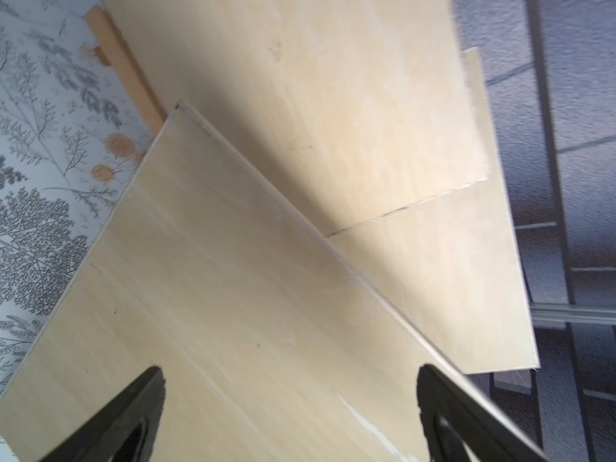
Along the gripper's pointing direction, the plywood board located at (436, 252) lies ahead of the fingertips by 27 cm.
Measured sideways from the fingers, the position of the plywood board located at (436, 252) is 23 cm right.
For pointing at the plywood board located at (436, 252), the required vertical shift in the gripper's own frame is down.
